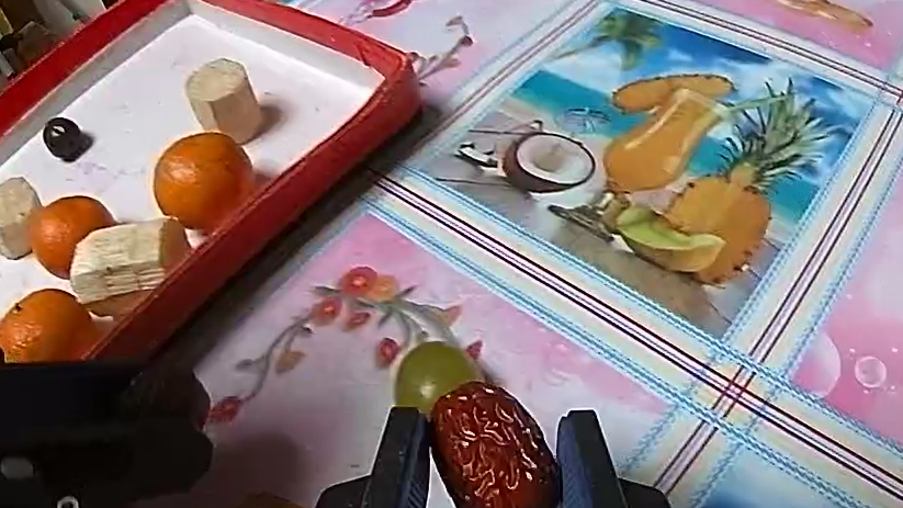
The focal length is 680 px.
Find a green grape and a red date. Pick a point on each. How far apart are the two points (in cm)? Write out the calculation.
Green grape: at (432, 369), depth ≈ 16.7 cm
Red date: at (495, 459), depth ≈ 11.2 cm
Offset in the image plane ≈ 1.6 cm
Depth offset = 16.7 - 11.2 = 5.5 cm
Straight-line distance = √(offset in the image plane² + depth offset²) = √(1.6² + 5.5²) = 5.7 cm
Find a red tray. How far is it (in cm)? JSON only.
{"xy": [295, 25], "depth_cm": 27.7}
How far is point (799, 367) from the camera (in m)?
0.17
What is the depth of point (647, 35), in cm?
27.6
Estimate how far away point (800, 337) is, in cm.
17.6
